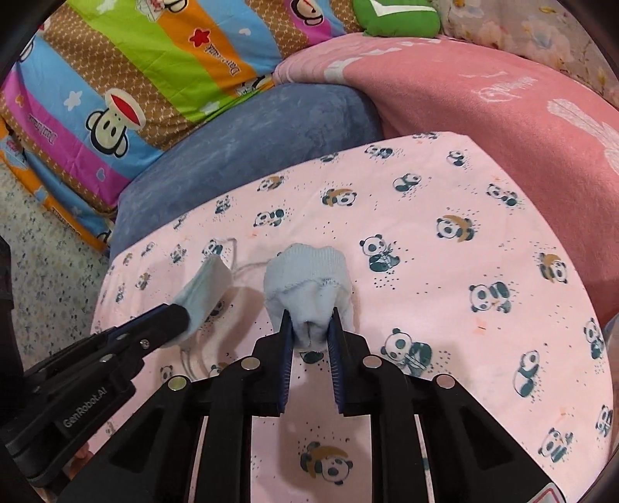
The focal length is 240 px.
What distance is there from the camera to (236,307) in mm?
200

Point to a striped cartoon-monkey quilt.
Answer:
(135, 77)

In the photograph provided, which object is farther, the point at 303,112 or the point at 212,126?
the point at 212,126

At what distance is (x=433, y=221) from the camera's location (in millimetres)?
184

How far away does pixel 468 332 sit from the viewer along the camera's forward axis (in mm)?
130

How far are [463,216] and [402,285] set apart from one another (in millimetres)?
88

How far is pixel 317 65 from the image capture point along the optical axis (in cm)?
49.6

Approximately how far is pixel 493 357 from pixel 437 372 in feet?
0.14

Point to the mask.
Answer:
(205, 286)

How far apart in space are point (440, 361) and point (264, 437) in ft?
0.43

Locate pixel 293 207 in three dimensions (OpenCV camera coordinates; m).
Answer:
(-0.019, -0.054, 0.245)

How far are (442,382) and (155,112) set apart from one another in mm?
828

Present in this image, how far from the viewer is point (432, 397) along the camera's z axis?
6.1cm

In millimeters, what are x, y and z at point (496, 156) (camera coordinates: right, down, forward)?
(266, -149, 244)

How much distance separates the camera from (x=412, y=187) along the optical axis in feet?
0.69

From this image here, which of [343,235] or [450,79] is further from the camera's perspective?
[450,79]

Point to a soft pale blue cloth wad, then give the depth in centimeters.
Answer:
[306, 271], 10.9 centimeters

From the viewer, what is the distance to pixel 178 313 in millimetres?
127

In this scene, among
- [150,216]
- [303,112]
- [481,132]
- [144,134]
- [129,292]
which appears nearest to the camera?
[481,132]

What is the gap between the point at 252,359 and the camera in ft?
0.25
